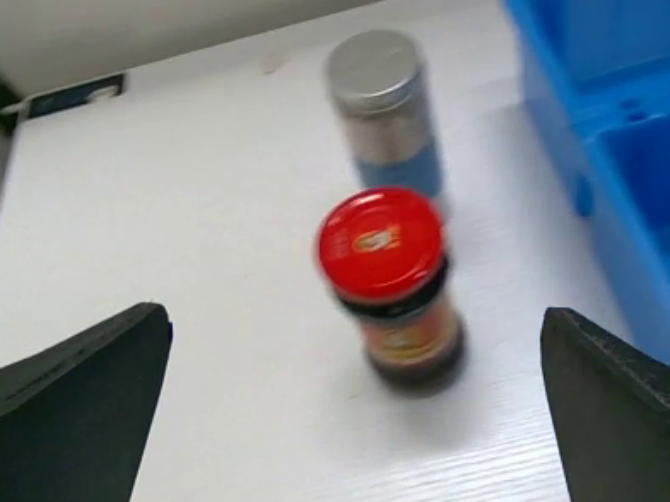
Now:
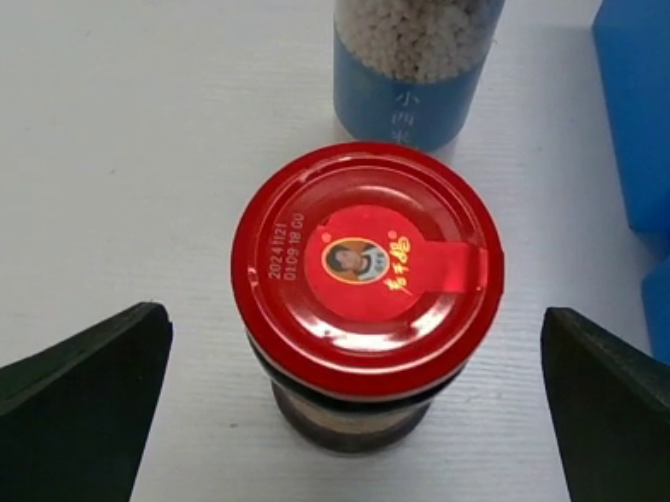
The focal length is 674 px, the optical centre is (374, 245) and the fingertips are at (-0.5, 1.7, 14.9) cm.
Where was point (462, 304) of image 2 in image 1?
[427, 244]
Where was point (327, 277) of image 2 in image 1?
[359, 251]
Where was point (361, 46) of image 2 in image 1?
[365, 152]
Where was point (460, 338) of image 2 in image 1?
[430, 258]
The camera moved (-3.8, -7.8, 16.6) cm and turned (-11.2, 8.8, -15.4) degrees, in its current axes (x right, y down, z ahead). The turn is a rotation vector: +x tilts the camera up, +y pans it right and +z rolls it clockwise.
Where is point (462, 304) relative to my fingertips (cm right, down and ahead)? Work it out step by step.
Same point in image 1: (427, 244)
Lens distortion: small
Without the rotation = (427, 244) rotated by (11.2, -8.8, 15.4) degrees = (340, 112)
Parallax in y = 112 − 304 = -192 px
Pixels from centre = 112 − 245 = -133 px
Depth = (focal length × move down − pixels from centre × move ahead) ÷ parallax = (674 × (-7.8) − (-133) × 16.6) ÷ (-192) = (-5257.2 − (-2207.8)) ÷ (-192) = -3049.4 ÷ (-192) = 15.9 cm
Right of the camera = (x − centre x) × depth ÷ focal length = (462 − 374) × 15.9 ÷ 674 = 2.1 cm
Down from the camera = (y − centre y) × depth ÷ focal length = (304 − 245) × 15.9 ÷ 674 = 1.4 cm
From the fingertips = (right, down, depth) − fingertips = (2.1, 1.4, 15.9) − (-0.5, 1.7, 14.9) = (2.6, -0.3, 1.0) cm
Would closing now pinch that exact spot? maybe
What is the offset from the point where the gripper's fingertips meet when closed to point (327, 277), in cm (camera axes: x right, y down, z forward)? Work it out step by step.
Same point in image 1: (359, 251)
Lens distortion: small
Without the rotation = (359, 251) rotated by (11.2, -8.8, 15.4) degrees = (271, 100)
Parallax in y = 100 − 277 = -177 px
Pixels from centre = 100 − 245 = -145 px
Depth = (focal length × move down − pixels from centre × move ahead) ÷ parallax = (674 × (-7.8) − (-145) × 16.6) ÷ (-177) = (-5257.2 − (-2407)) ÷ (-177) = -2850.2 ÷ (-177) = 16.1 cm
Right of the camera = (x − centre x) × depth ÷ focal length = (327 − 374) × 16.1 ÷ 674 = -1.1 cm
Down from the camera = (y − centre y) × depth ÷ focal length = (277 − 245) × 16.1 ÷ 674 = 0.8 cm
From the fingertips = (right, down, depth) − fingertips = (-1.1, 0.8, 16.1) − (-0.5, 1.7, 14.9) = (-0.6, -0.9, 1.2) cm
Would closing now pinch that exact spot? maybe
